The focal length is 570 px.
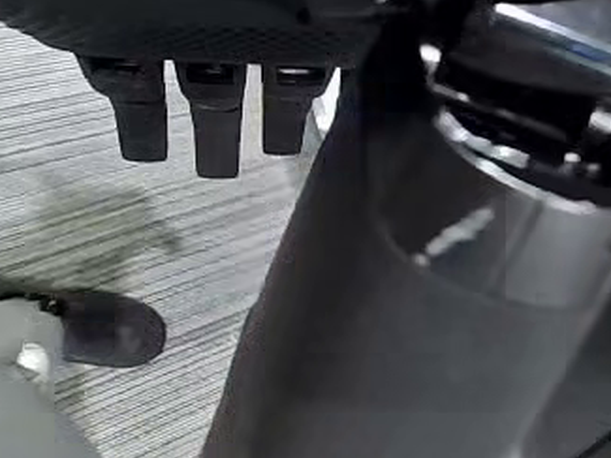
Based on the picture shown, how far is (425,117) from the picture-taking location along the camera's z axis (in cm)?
6.1

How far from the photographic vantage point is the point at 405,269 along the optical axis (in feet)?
0.217

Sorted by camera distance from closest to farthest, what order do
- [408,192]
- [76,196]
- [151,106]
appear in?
[408,192], [151,106], [76,196]

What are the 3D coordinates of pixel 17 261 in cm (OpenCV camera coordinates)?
(-28.0, 3.1, 55.5)

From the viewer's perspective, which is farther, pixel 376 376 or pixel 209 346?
pixel 209 346

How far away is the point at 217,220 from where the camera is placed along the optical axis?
62.5 centimetres

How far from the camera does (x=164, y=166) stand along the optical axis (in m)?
0.601

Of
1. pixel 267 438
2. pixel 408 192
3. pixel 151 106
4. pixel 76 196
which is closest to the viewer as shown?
pixel 408 192

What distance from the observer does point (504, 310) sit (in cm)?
6.6

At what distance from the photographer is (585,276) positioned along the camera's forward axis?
0.213 ft

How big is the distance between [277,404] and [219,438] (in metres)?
0.030

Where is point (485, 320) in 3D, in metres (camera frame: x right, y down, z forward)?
(0.020, 0.010, 0.067)

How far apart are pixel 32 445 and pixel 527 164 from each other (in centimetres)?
20.9

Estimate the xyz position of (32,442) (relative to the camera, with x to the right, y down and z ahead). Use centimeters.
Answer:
(-9.8, 7.6, 21.3)

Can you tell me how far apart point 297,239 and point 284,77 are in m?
0.081

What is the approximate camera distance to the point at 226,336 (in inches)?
25.07

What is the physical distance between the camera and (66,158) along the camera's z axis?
0.567 metres

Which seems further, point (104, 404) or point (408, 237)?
point (104, 404)

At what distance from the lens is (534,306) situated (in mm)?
66

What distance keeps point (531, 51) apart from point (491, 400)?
1.66 inches

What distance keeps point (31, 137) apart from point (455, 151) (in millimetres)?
578

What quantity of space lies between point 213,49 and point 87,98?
546mm

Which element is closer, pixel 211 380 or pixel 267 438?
pixel 267 438
